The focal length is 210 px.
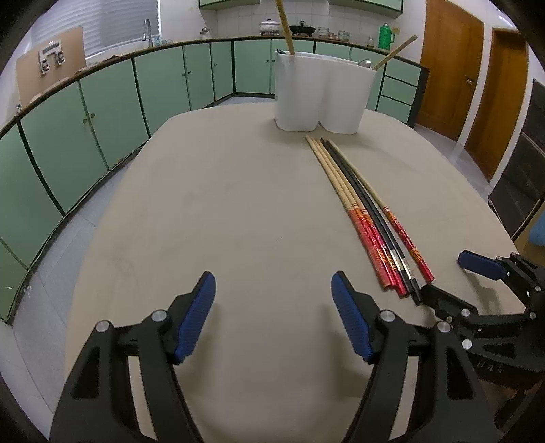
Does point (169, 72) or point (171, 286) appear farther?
point (169, 72)

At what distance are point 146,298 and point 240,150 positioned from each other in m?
0.198

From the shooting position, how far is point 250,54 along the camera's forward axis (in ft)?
5.688

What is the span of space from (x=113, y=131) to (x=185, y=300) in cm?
144.8

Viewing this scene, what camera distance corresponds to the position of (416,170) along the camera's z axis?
0.786 ft

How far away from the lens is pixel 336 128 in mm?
290

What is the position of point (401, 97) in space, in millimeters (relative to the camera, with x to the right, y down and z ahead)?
(1264, -1250, 1528)

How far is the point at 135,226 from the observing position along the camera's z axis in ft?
0.535

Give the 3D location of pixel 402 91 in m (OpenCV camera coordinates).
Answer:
(1.266, -1.303, 1.468)

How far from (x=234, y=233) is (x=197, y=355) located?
0.308 ft

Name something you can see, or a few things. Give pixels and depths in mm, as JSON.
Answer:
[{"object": "white two-compartment holder", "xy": [320, 95], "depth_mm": 247}, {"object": "beige table", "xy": [221, 222], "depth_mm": 168}]

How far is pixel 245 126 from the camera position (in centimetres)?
30.0

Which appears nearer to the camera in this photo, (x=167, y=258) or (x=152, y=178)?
(x=167, y=258)

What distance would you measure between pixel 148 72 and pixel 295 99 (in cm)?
145.7

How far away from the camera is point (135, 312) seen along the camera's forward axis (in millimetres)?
111

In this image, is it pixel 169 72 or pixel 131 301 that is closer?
pixel 131 301

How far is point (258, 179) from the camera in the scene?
0.207 metres

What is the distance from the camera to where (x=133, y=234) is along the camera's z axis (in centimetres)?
15.6
